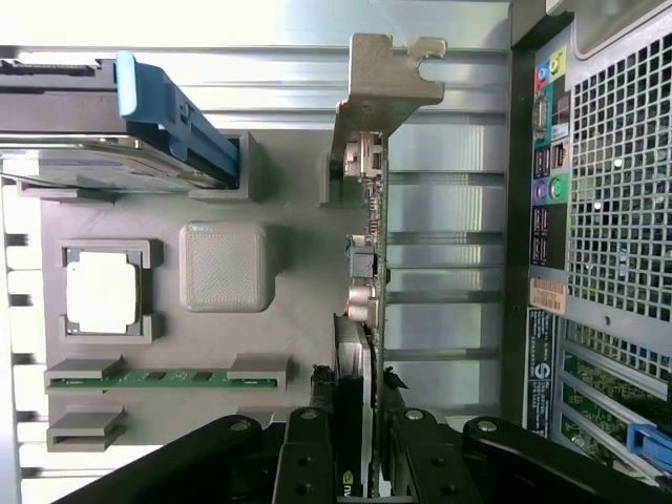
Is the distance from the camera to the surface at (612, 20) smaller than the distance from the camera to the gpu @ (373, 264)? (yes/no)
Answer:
no
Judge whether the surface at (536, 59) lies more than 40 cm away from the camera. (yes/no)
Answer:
no
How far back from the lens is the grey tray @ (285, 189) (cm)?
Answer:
Maybe 26.6 cm.
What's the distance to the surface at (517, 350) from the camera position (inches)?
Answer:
The camera is 10.5 in from the surface at (517, 350).
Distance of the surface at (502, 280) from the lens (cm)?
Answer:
It's about 27.9 cm away.
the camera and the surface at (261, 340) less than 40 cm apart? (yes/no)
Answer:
yes
